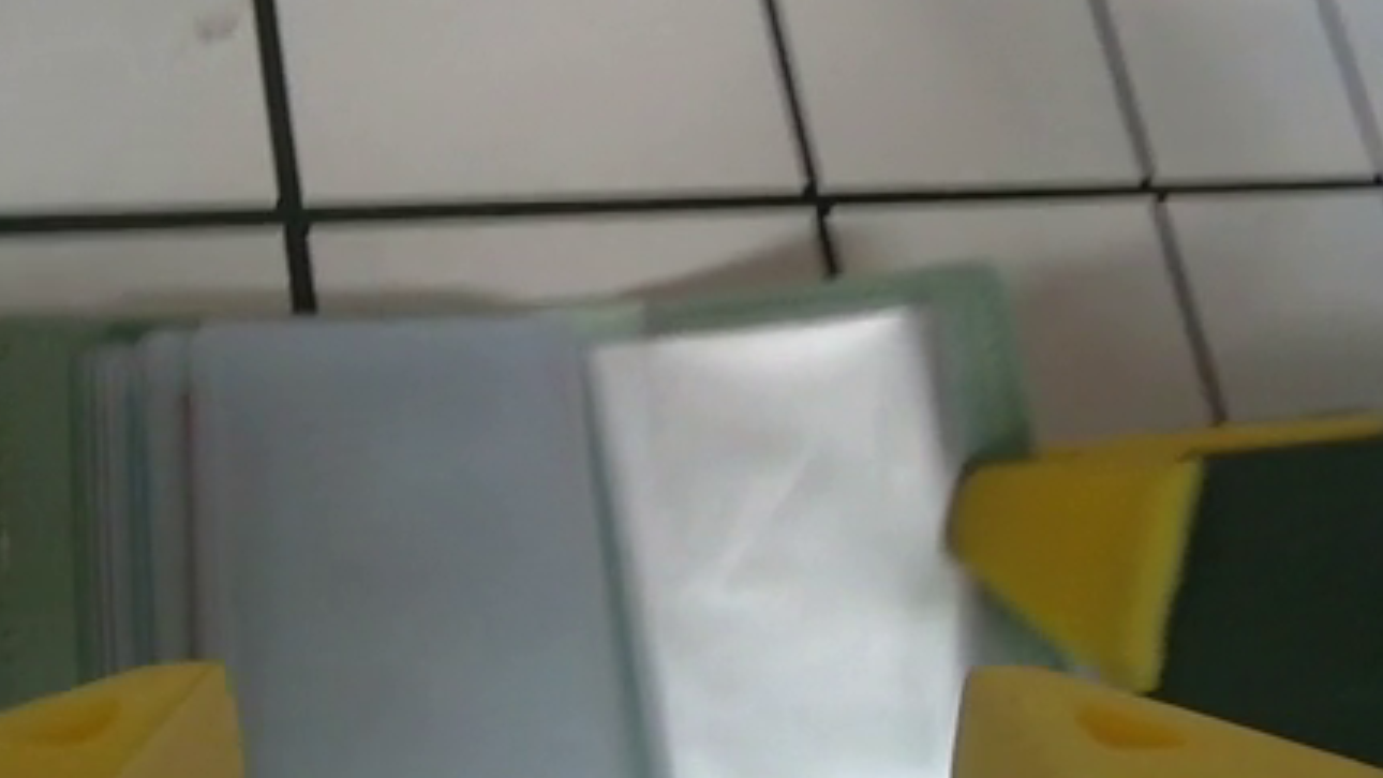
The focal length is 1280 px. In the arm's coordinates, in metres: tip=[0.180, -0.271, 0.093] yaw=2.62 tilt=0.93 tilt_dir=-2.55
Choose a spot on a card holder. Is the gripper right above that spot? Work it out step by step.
Card holder: pixel (522, 641)
Spot straight below the gripper: (279, 717)
Gap right in the picture ~ 0.033 m
Gap up in the picture ~ 0.010 m
Picture right, in the arm's axes = (cos(yaw), sin(yaw)) = (cos(2.62), sin(2.62)) = (-0.867, 0.498)
Picture up, in the arm's axes = (-sin(yaw), cos(yaw)) = (-0.498, -0.867)
Move = gap right * picture right + gap up * picture up = 0.033 * (-0.867, 0.498) + 0.010 * (-0.498, -0.867) = (-0.034, 0.008) m
Goal = tip + move = (0.180, -0.271) + (-0.034, 0.008) = (0.146, -0.263) m
Distance to move = sqrt((-0.034)**2 + 0.008**2) = 0.035 m
Lined up (within 0.02 m)? 0.035 >= 0.02, so no
